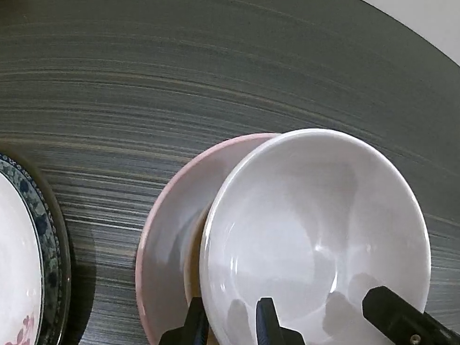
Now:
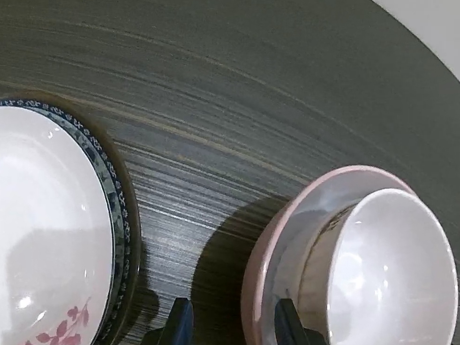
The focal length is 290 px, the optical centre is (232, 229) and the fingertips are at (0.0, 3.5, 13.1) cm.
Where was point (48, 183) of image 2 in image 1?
out of view
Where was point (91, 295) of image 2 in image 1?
[34, 305]
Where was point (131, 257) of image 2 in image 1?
[62, 267]
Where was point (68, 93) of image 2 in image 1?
[12, 136]
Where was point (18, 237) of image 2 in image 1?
out of view
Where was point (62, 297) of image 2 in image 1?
[17, 310]
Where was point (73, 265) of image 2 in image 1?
[20, 282]
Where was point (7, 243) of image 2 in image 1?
out of view
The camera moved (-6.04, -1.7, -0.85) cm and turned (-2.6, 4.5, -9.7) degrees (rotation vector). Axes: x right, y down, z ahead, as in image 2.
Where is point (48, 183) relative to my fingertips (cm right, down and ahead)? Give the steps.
In image 1: out of view, so can't triangulate
Estimated depth ≈ 14.8 cm
Right of the camera ≈ -11.1 cm
Down from the camera ≈ -2.8 cm
From the fingertips = (right, down, depth) - fingertips = (-11.1, -2.8, 14.8) - (0.0, 3.5, 13.1) = (-11.1, -6.3, 1.7) cm
Between the fingers? no
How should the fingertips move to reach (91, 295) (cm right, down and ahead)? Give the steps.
In image 1: (34, 305)
Lens distortion: too large to triangulate
Estimated depth ≈ 15.4 cm
Right of the camera ≈ -8.3 cm
Down from the camera ≈ 3.9 cm
From the fingertips = (right, down, depth) - fingertips = (-8.3, 3.9, 15.4) - (0.0, 3.5, 13.1) = (-8.3, 0.4, 2.3) cm
Between the fingers? no
